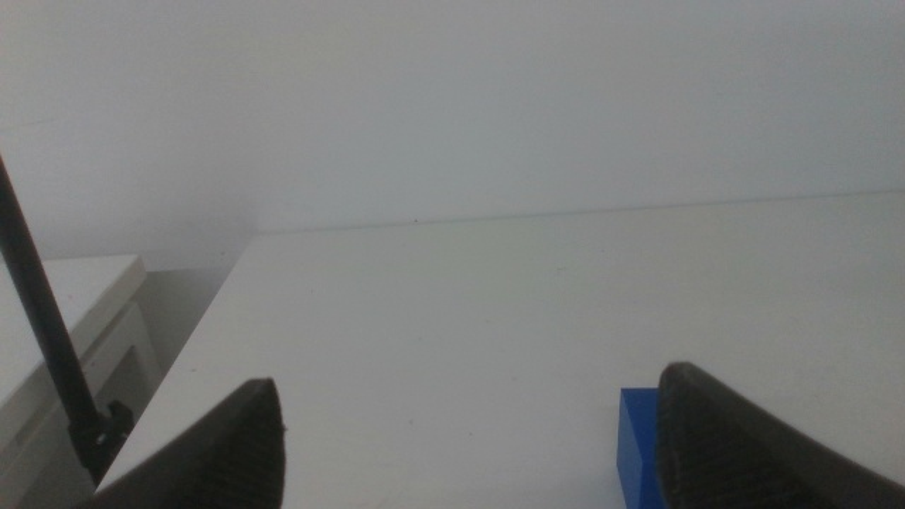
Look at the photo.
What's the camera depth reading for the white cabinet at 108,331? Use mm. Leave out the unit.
570
